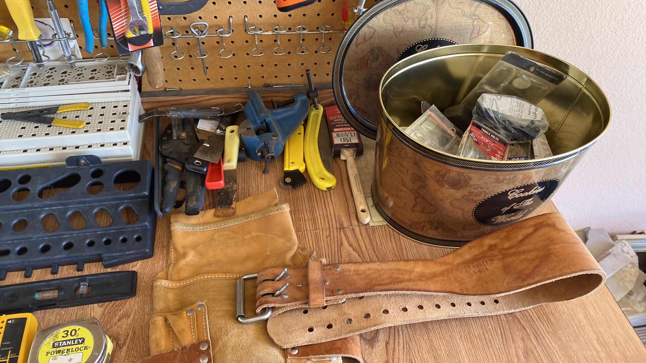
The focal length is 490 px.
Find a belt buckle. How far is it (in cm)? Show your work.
Location: (242, 301)
Opposite edges: (237, 319), (285, 268)
Apparent span = √((285 - 237)² + (319 - 268)²) = 70 px
Actual span ≈ 7.9 cm
Depth = focal length · actual span / apparent span = 490 · 7.9 / 70 = 55.3 cm
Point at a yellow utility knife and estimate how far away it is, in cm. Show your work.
Location: (315, 152)
Opposite edges: (310, 106), (322, 190)
Apparent span = √((322 - 310)² + (190 - 106)²) = 85 px
Actual span ≈ 12.4 cm
Depth = focal length · actual span / apparent span = 490 · 12.4 / 85 = 71.5 cm
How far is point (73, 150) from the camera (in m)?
0.645
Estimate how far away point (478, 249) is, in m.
0.580
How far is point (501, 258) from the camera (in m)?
0.565
